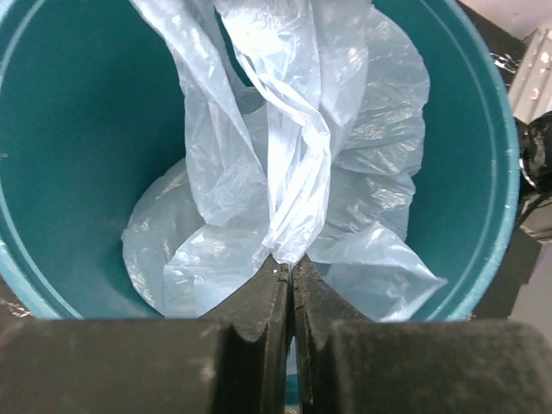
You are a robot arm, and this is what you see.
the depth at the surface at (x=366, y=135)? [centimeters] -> I'd estimate 20.8cm.
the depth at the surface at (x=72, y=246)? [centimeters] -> I'd estimate 19.4cm.
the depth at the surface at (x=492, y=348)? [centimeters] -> I'd estimate 3.1cm.
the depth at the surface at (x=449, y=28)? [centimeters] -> I'd estimate 20.2cm.
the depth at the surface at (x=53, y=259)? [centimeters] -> I'd estimate 16.4cm.
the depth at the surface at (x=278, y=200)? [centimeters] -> I'd estimate 13.9cm.
